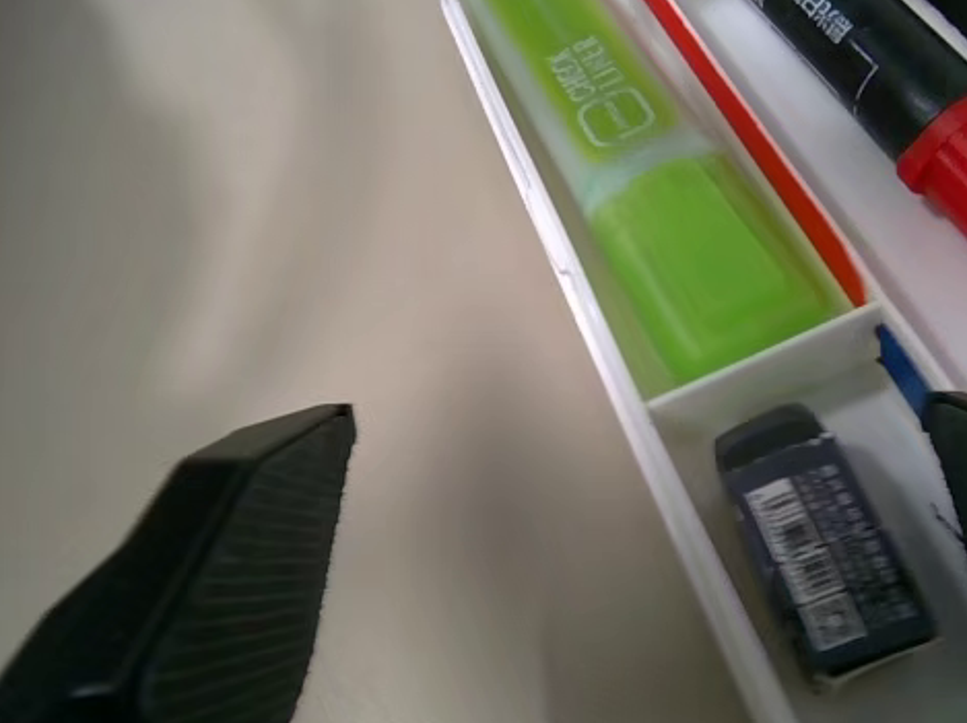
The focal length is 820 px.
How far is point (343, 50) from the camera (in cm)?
20.0
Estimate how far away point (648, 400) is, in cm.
13.1
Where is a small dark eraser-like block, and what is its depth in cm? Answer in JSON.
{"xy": [825, 553], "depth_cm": 10.5}
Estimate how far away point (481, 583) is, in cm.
12.6
